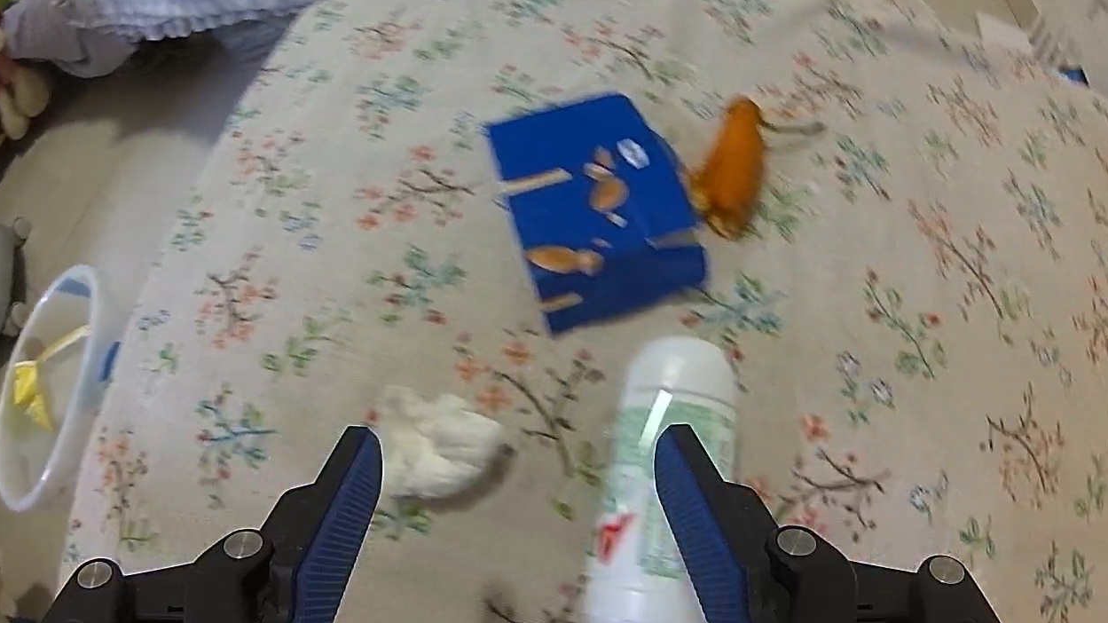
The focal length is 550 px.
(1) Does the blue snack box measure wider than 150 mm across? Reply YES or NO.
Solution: NO
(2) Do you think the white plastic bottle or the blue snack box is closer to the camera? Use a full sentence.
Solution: From the camera's viewpoint, the closer of the white plastic bottle and the blue snack box is the white plastic bottle.
